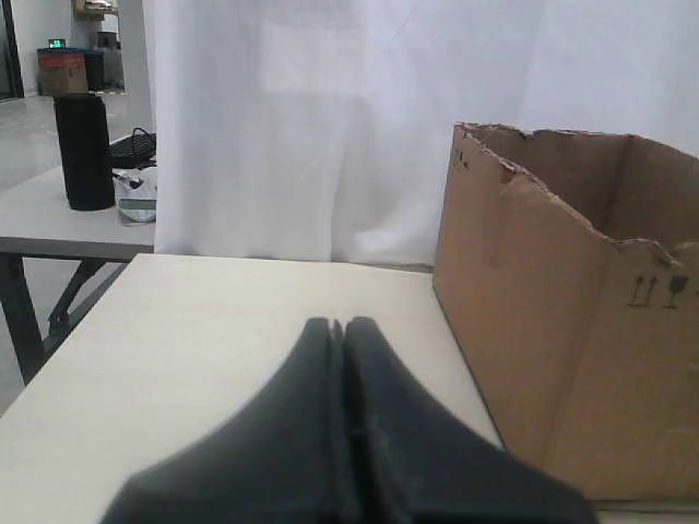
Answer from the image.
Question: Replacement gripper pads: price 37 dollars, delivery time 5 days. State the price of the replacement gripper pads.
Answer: 37 dollars

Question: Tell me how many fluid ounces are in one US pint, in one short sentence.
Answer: One US pint is 16 US fluid ounces.

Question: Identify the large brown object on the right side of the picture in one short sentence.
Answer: It is an open cardboard box.

Question: By how much does the camera's distance to the black cylinder seen at <83, 151> exceed its distance to the spot at pixel <282, 353>? Tell me briefly.
Answer: Roughly 16.9 inches farther from the camera.

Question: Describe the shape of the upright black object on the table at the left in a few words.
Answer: A tall cylinder

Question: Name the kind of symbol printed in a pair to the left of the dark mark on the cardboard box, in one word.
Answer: Arrows

